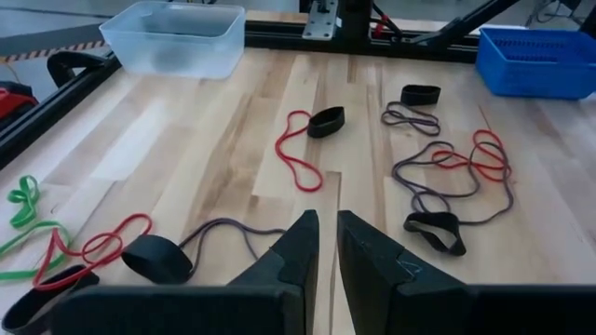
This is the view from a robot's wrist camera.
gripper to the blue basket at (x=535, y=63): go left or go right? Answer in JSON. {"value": "right"}
